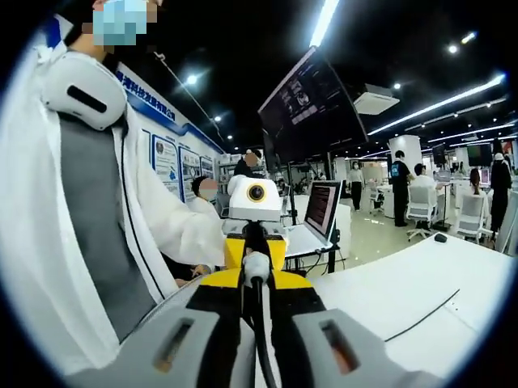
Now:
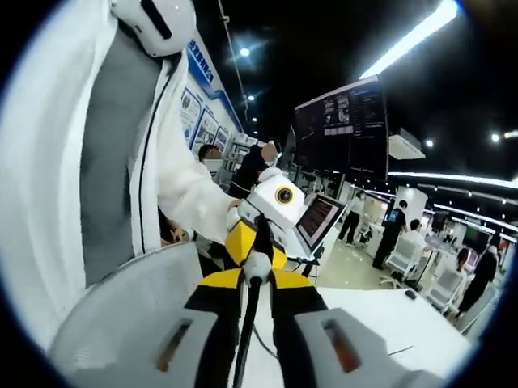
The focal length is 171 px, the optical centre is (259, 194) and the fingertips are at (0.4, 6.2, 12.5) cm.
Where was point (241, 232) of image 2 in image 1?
[228, 246]
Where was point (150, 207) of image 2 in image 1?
[153, 257]
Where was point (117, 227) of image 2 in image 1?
[131, 283]
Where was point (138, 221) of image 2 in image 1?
[149, 272]
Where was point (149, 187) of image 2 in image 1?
[146, 242]
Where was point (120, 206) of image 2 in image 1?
[126, 264]
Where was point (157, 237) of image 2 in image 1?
[172, 280]
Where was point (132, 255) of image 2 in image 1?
[153, 303]
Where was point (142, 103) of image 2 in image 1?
[111, 172]
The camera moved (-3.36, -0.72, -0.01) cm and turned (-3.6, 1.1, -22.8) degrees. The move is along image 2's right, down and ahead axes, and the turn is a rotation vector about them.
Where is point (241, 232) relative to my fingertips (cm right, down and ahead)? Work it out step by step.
Match in image 1: (228, 246)
Lens distortion: too large to triangulate
Estimated depth ≈ 15.5 cm
Right of the camera = (x - centre x) · depth / focal length = (241 - 259) · 15.5 / 171 = -1.6 cm
Down from the camera = (y - centre y) · depth / focal length = (232 - 194) · 15.5 / 171 = 3.4 cm
Offset = (right, down, depth) - fingertips = (-1.6, 3.4, 15.5) - (0.4, 6.2, 12.5) = (-2.0, -2.8, 3.0) cm
Between the fingers? no
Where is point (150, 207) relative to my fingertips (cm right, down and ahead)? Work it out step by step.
Match in image 1: (153, 257)
Lens distortion: too large to triangulate
Estimated depth ≈ 24.1 cm
Right of the camera ≈ -18.2 cm
Down from the camera ≈ 2.1 cm
Offset = (right, down, depth) - fingertips = (-18.2, 2.1, 24.1) - (0.4, 6.2, 12.5) = (-18.6, -4.1, 11.6) cm
Between the fingers? no
